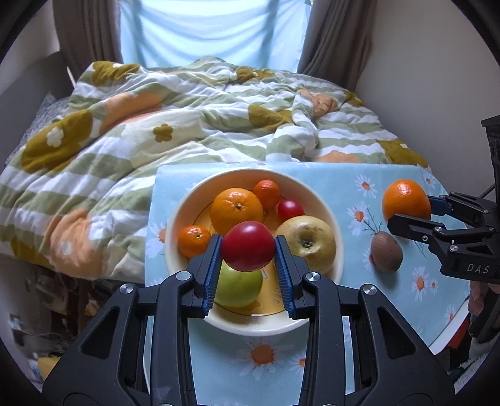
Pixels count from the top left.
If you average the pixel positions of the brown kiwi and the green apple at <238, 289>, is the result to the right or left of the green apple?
right
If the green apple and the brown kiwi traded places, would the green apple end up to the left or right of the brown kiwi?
right
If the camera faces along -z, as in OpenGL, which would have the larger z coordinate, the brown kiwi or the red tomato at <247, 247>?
the red tomato
